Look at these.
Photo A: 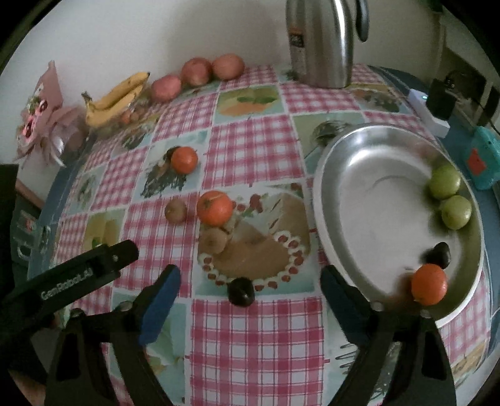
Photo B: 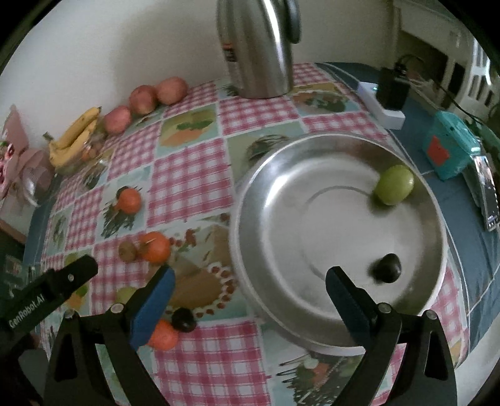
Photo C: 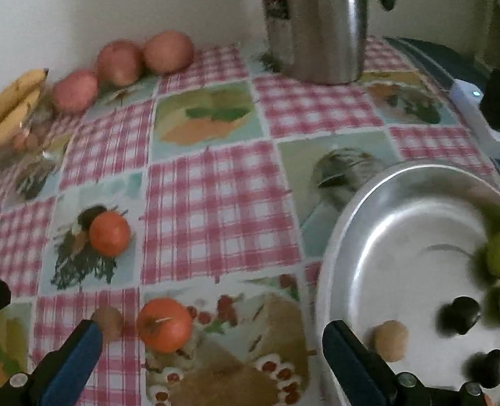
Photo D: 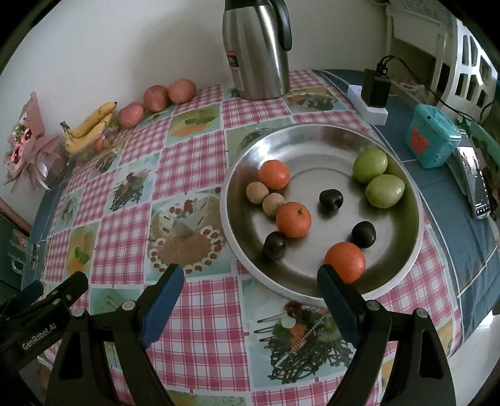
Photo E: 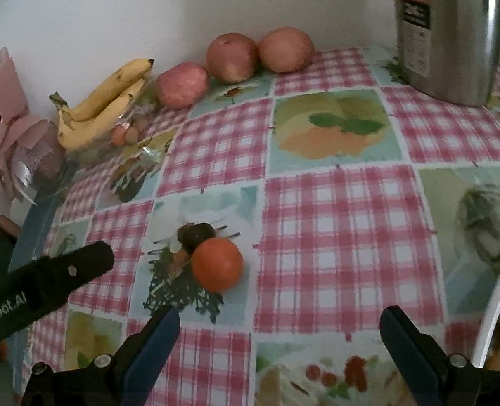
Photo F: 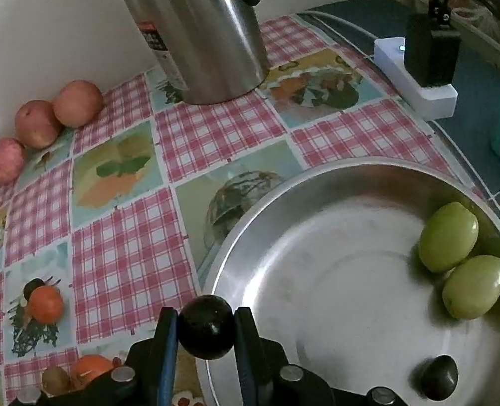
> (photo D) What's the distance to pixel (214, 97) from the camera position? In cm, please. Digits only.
40.2
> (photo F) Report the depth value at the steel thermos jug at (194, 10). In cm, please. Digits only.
24.7
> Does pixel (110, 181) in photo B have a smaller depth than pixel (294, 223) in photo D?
no
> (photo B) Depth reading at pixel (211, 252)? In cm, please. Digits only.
19.9
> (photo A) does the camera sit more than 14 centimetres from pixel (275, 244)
yes
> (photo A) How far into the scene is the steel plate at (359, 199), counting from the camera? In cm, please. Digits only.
17.8
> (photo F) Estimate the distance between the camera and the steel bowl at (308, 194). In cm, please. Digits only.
22.0
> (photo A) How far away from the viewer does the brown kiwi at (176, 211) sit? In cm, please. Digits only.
19.5
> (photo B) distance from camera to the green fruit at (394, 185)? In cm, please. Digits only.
16.0
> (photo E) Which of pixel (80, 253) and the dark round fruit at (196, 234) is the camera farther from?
dark round fruit at (196, 234)
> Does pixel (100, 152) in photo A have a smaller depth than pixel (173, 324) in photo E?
no
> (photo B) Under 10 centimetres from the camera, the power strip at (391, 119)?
no
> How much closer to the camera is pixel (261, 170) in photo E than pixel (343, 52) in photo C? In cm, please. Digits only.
4.7
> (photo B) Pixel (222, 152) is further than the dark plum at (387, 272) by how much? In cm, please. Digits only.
12.1
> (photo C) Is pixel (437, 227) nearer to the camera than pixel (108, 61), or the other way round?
pixel (437, 227)
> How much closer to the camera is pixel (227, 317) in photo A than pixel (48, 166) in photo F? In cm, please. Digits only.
20.6
